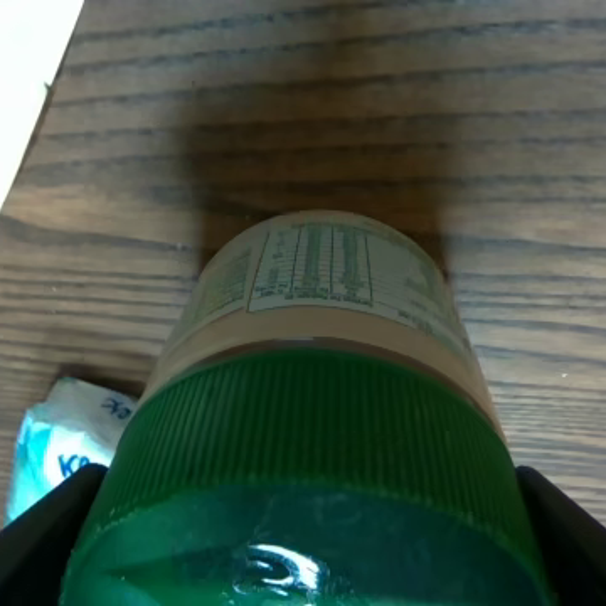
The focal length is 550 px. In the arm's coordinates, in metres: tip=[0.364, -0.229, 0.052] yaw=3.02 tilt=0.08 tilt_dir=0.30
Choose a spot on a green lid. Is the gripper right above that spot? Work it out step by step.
Green lid: at (308, 487)
Going straight down, the gripper lands at: (313, 328)
Offset right in the picture ≈ 0.002 m
Offset up in the picture ≈ 0.030 m (measured in the arm's xy plane; from this camera angle, the point appears below the landing spot)
Picture right, in the arm's axes = (cos(yaw), sin(yaw)) = (cos(3.02), sin(3.02)) = (-0.993, 0.121)
Picture up, in the arm's axes = (-sin(yaw), cos(yaw)) = (-0.121, -0.993)
Move = offset right × picture right + offset up × picture up = 0.002 × (-0.993, 0.121) + 0.030 × (-0.121, -0.993) = (-0.006, -0.030) m
Target = tip + move = (0.364, -0.229) + (-0.006, -0.030) = (0.358, -0.259) m
Distance to move = √((-0.006)² + (-0.030)²) = 0.031 m
Lined up (within 0.02 m)? 0.031 ≥ 0.02, so no
